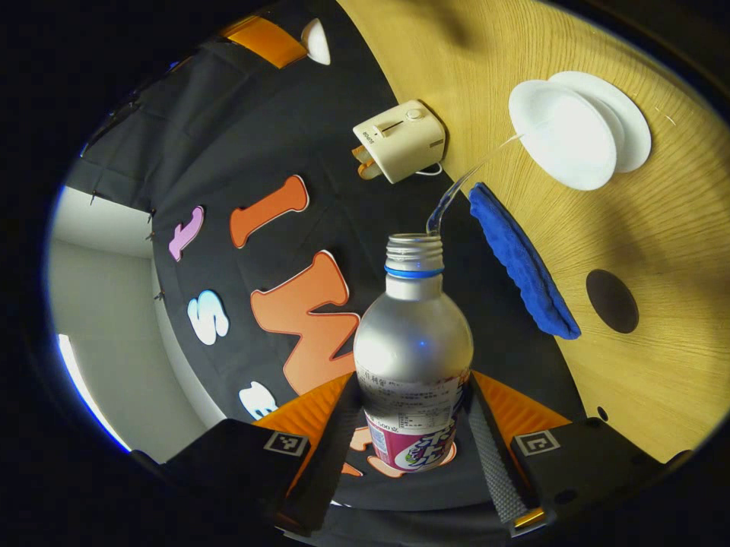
Of pixel (427, 434) and pixel (282, 229), the one with the larger depth is pixel (282, 229).
Of pixel (384, 202) and pixel (268, 422), the one with the larger depth is pixel (384, 202).
Of pixel (489, 388) and pixel (446, 243), the one with the larger depth is pixel (446, 243).
The depth at pixel (545, 144) is 10.0 cm.
Pixel (384, 202) lies at a distance from pixel (282, 229) of about 30.9 cm.
